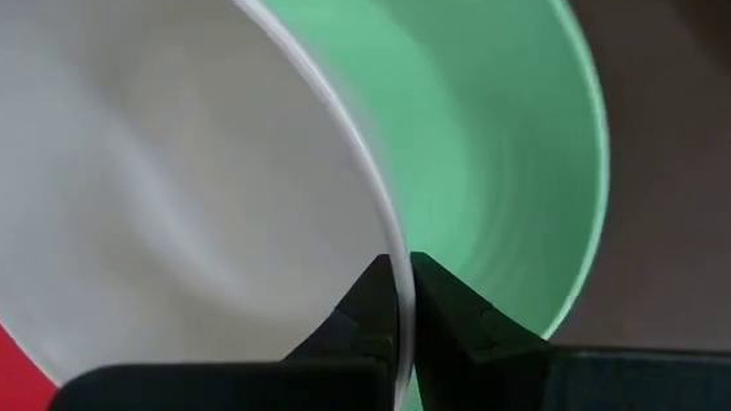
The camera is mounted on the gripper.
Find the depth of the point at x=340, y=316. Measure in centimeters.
7.1 cm.
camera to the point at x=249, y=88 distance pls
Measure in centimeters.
13.6 cm.
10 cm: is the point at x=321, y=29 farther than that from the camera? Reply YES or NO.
YES.
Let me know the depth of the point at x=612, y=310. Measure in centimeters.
20.7 cm.
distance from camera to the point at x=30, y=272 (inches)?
6.6 in.
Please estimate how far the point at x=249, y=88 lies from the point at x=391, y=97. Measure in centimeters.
8.5 cm.
